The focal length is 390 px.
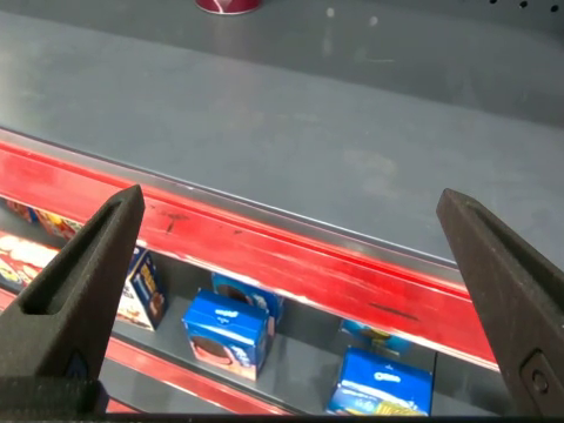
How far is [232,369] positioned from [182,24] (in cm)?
40.5

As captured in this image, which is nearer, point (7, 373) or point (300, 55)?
point (7, 373)

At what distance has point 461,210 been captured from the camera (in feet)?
0.37

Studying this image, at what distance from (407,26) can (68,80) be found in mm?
246

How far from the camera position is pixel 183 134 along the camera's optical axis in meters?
0.21

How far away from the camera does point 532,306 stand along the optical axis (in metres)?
0.08

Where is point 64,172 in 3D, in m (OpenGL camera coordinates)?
(-0.124, 0.022, -0.216)

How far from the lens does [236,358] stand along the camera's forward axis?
47.0 cm

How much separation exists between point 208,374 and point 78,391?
1.618 feet

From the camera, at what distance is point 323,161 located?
0.675 feet

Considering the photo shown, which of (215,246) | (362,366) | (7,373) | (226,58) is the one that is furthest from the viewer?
(362,366)

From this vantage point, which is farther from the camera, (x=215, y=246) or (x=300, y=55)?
(x=300, y=55)

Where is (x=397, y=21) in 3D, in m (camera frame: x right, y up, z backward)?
(0.089, 0.147, -0.303)

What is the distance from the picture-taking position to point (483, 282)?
0.10m

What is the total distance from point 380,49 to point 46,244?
1.839 ft

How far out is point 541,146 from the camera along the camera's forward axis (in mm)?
220

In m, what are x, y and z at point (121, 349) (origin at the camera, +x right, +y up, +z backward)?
(-0.227, -0.195, -0.538)

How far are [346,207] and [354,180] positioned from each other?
0.064ft

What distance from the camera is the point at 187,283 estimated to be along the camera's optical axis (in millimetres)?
571

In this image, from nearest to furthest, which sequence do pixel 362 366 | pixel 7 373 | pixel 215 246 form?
pixel 7 373
pixel 215 246
pixel 362 366

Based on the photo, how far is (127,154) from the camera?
20.4 centimetres

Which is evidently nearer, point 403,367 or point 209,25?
point 209,25

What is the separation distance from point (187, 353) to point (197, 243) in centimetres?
36.6
